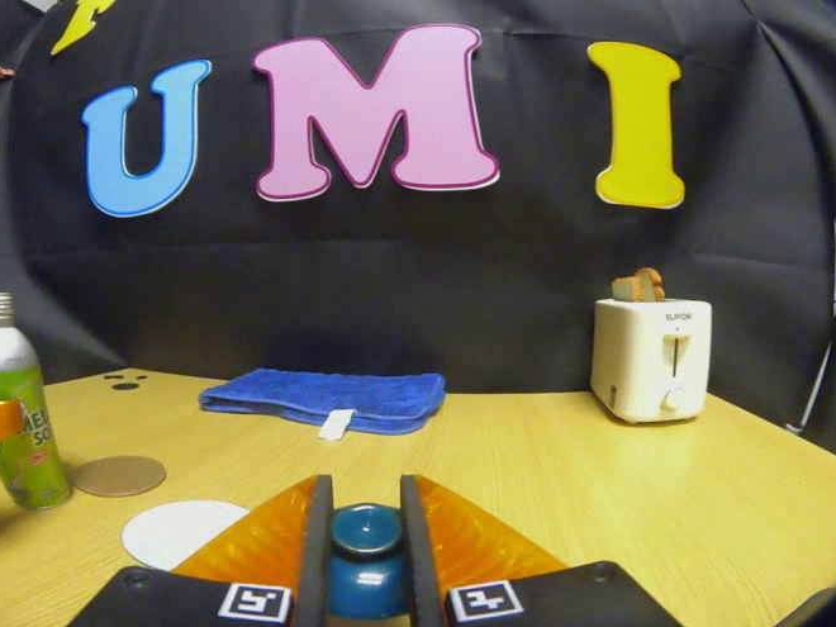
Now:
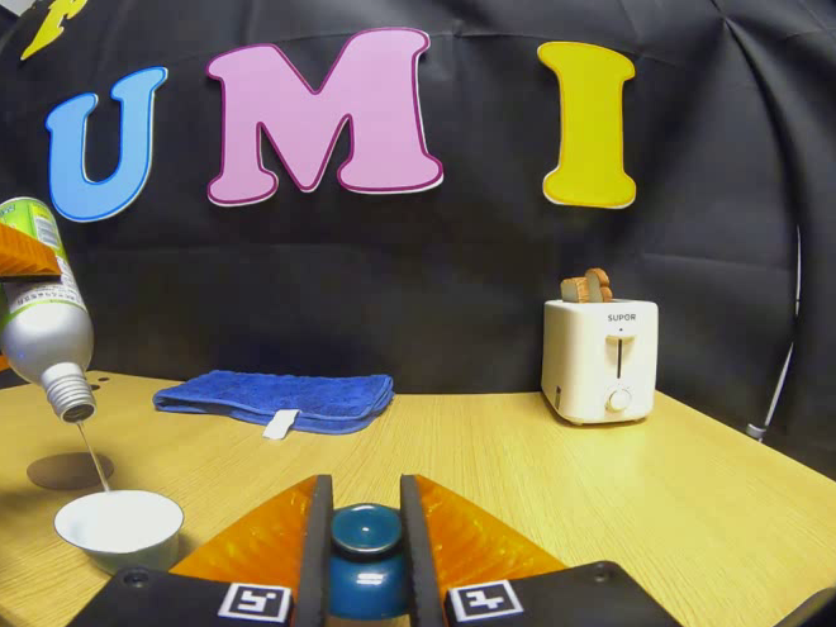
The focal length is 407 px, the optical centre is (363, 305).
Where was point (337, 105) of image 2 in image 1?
[390, 101]
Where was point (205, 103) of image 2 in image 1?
[253, 96]
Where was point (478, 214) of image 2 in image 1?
[532, 213]
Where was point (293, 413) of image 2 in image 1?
[349, 413]
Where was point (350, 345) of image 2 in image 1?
[402, 342]
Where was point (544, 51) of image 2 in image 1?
[593, 51]
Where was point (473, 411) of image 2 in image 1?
[526, 409]
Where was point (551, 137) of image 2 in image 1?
[603, 136]
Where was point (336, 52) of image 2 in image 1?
[387, 47]
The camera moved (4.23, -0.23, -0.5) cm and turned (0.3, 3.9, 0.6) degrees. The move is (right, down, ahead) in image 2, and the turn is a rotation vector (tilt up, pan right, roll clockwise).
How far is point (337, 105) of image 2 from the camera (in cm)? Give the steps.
In image 1: (390, 101)
Lens distortion: too large to triangulate
Depth by eye ≈ 59.5 cm
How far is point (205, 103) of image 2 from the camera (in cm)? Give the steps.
In image 1: (253, 96)
Lens distortion: too large to triangulate
Depth by eye ≈ 64.4 cm
